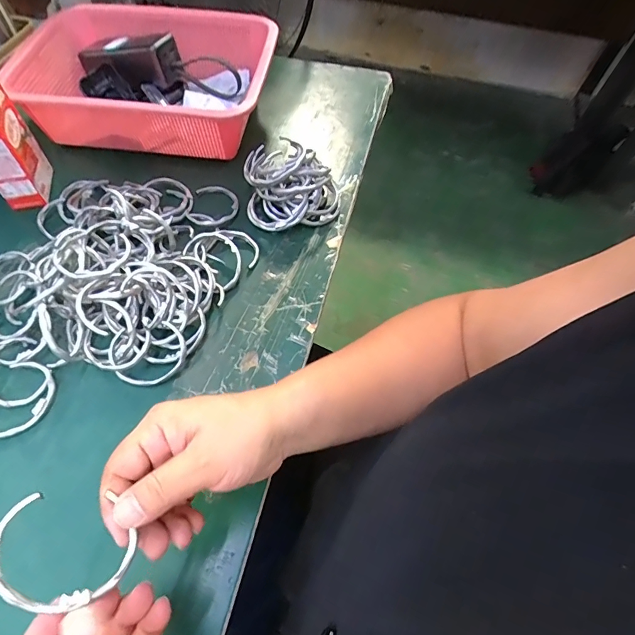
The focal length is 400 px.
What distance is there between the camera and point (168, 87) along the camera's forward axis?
509 mm

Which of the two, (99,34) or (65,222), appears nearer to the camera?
(65,222)

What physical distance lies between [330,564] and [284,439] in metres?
0.09

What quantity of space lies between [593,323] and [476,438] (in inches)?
2.94

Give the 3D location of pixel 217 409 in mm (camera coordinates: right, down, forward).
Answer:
(-58, 53, 224)

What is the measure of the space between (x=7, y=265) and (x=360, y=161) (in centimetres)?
41.1

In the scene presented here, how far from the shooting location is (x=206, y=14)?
0.52m

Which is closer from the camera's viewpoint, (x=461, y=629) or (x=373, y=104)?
(x=461, y=629)

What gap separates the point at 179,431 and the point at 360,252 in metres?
1.16

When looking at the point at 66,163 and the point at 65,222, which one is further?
the point at 66,163

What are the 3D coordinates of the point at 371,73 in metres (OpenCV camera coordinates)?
(0.073, -0.346, 0.602)

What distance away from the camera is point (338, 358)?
0.29 m

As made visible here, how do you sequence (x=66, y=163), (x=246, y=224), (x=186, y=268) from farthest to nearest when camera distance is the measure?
1. (x=66, y=163)
2. (x=246, y=224)
3. (x=186, y=268)

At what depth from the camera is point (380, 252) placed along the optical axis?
1.36 m

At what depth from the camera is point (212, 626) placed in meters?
0.25

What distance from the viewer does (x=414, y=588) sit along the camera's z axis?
18.2 centimetres

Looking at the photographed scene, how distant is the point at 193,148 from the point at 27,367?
30.2 cm

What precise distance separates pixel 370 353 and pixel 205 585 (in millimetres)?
204

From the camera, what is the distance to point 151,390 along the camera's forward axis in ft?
1.09

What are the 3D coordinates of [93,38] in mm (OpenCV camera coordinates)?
(-305, -377, 537)

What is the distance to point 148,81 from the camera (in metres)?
0.50

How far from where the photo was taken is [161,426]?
217 mm

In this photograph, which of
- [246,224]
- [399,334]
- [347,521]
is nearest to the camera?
[347,521]
